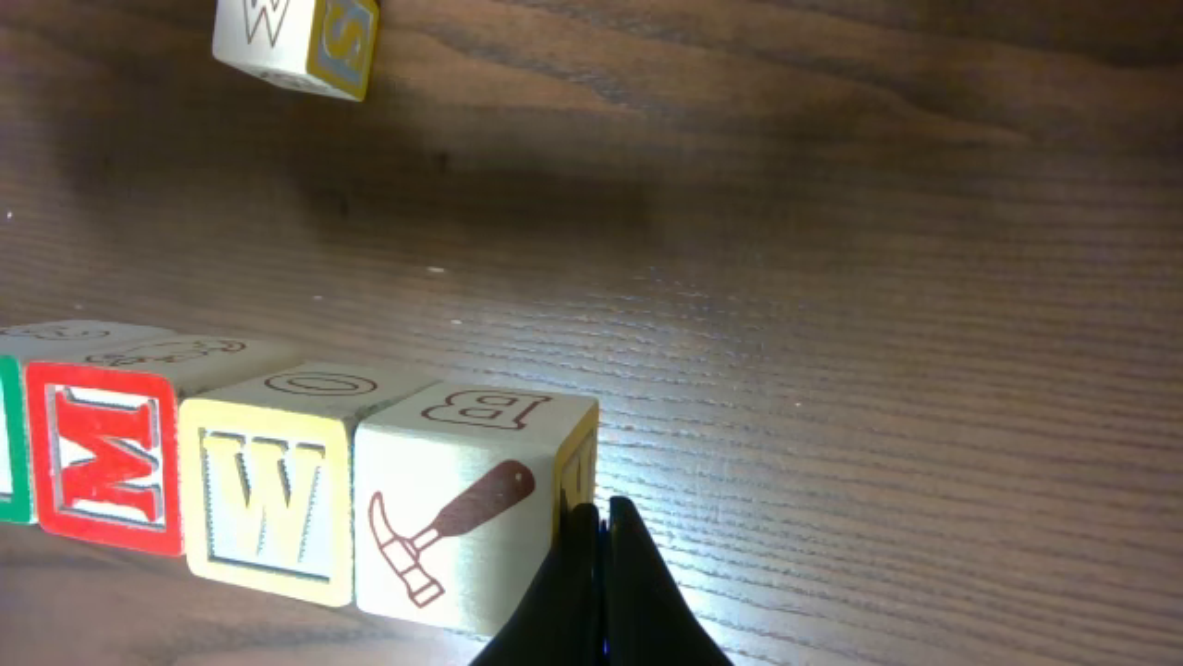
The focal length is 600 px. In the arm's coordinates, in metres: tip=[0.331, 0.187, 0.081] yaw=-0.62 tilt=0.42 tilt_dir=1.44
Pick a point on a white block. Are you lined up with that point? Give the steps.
White block: pixel (453, 528)
Spot straight below the gripper: (647, 429)
Error right in the image ≈ -0.016 m
Error up in the image ≈ 0.008 m (as if seen from straight overhead; perspective puts the point's pixel below the landing spot)
Image right, in the arm's axes = (cos(yaw), sin(yaw)) = (cos(-0.62), sin(-0.62)) = (0.814, -0.581)
Image up, in the arm's axes = (-sin(yaw), cos(yaw)) = (0.581, 0.814)
Move = error right * image right + error up * image up = -0.016 * (0.814, -0.581) + 0.008 * (0.581, 0.814) = (-0.008, 0.016) m
New position = tip + move = (0.331, 0.187) + (-0.008, 0.016) = (0.323, 0.203) m
Length of the move = sqrt((-0.008)^2 + 0.016^2) = 0.018 m
Lined up (within 0.02 m)? 0.018 < 0.02, so yes
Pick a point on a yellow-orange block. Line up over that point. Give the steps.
Yellow-orange block: pixel (274, 500)
Spot straight below the gripper: (647, 429)
Error right in the image ≈ -0.042 m
Error up in the image ≈ 0.011 m (as if seen from straight overhead; perspective puts the point's pixel below the landing spot)
Image right, in the arm's axes = (cos(yaw), sin(yaw)) = (cos(-0.62), sin(-0.62)) = (0.814, -0.581)
Image up, in the arm's axes = (-sin(yaw), cos(yaw)) = (0.581, 0.814)
Move = error right * image right + error up * image up = -0.042 * (0.814, -0.581) + 0.011 * (0.581, 0.814) = (-0.028, 0.033) m
New position = tip + move = (0.331, 0.187) + (-0.028, 0.033) = (0.303, 0.220) m
Length of the move = sqrt((-0.028)^2 + 0.033^2) = 0.043 m
Lined up before moving (within 0.02 m)? 0.043 >= 0.02, so no
